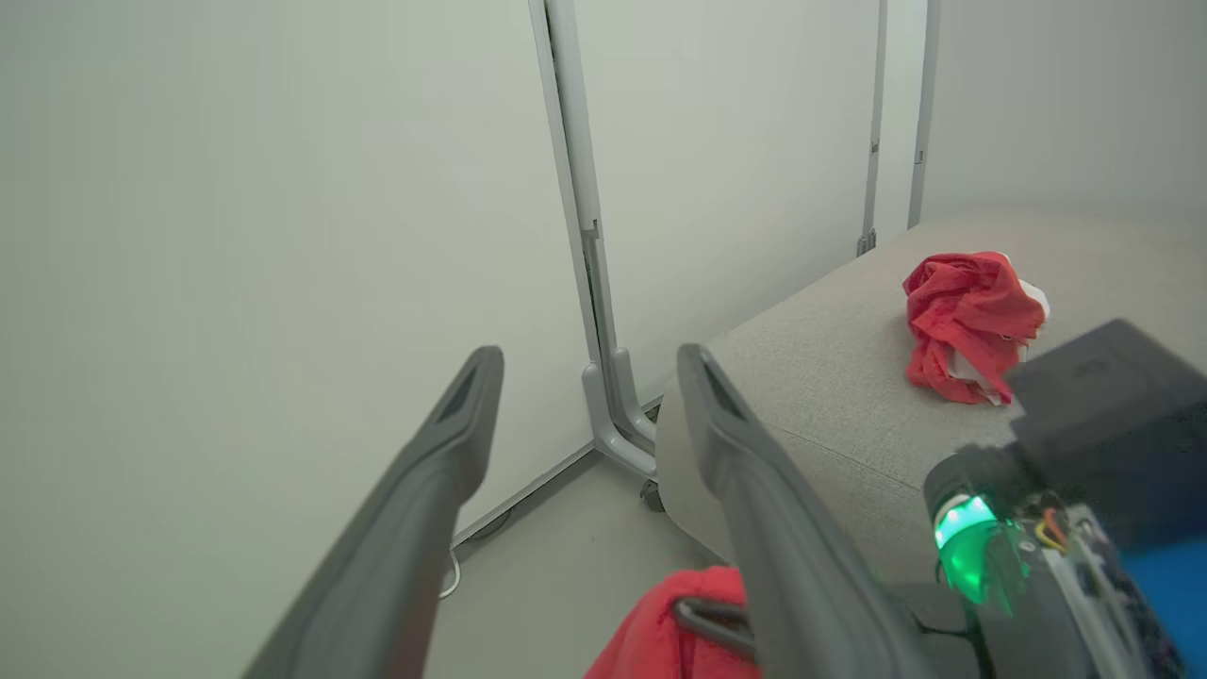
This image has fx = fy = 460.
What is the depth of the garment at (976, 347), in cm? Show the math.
Actual size: about 14.2 cm
Edge pixels: (973, 254), (979, 402)
Size in the image = sqrt((979 - 973)^2 + (402 - 254)^2) = 148 px
Depth = focal length * actual size / size in the image = 460 * 14.2 / 148 = 44.1 cm
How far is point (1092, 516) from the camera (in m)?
0.080
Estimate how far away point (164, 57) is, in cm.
41.5
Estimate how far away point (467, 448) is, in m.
0.080
